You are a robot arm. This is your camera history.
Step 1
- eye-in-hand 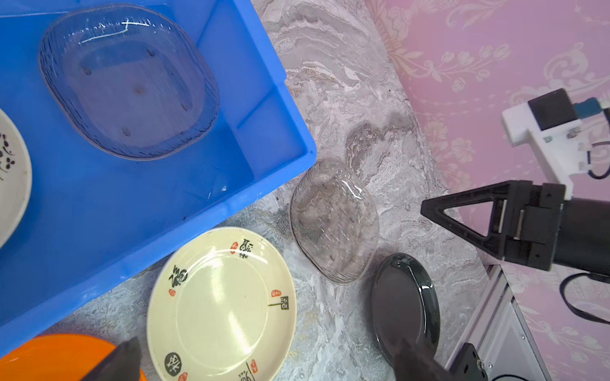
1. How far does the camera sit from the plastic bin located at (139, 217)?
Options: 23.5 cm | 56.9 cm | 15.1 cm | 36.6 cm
23.5 cm
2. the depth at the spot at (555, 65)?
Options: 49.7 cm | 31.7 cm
49.7 cm
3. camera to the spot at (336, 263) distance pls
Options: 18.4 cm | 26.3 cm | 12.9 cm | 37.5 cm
37.5 cm
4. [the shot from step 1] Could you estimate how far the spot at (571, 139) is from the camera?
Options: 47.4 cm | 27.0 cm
27.0 cm
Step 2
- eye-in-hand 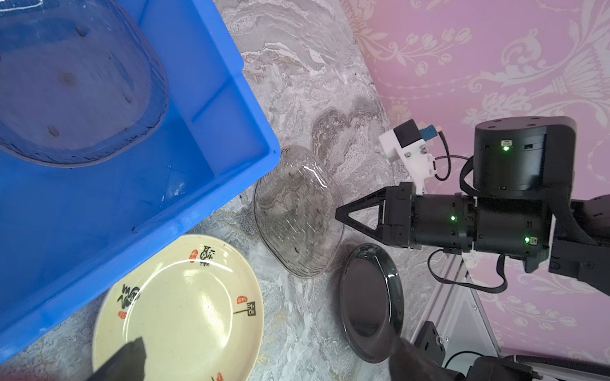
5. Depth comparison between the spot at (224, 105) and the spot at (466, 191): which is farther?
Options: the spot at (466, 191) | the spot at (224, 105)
the spot at (466, 191)
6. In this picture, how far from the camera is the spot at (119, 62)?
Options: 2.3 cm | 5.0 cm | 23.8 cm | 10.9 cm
23.8 cm
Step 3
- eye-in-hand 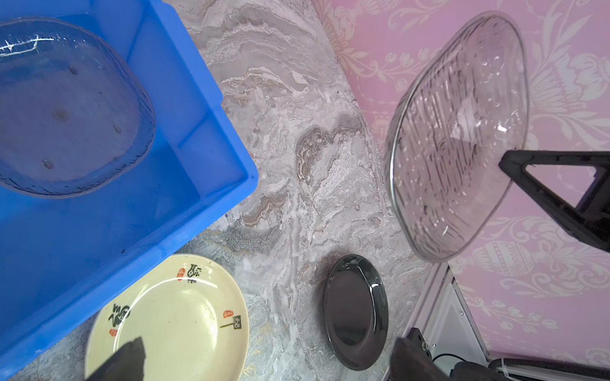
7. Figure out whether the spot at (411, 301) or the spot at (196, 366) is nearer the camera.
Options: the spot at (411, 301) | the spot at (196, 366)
the spot at (196, 366)
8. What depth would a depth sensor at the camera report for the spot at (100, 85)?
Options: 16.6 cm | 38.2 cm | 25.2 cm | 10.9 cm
25.2 cm
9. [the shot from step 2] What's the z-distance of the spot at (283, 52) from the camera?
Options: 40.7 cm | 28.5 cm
40.7 cm
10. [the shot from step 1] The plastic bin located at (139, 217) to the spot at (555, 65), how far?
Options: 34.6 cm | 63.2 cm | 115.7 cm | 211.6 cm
63.2 cm
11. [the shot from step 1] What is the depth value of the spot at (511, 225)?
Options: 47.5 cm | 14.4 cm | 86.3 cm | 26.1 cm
26.1 cm
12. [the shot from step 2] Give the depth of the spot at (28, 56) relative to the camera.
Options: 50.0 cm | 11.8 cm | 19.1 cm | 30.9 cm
19.1 cm
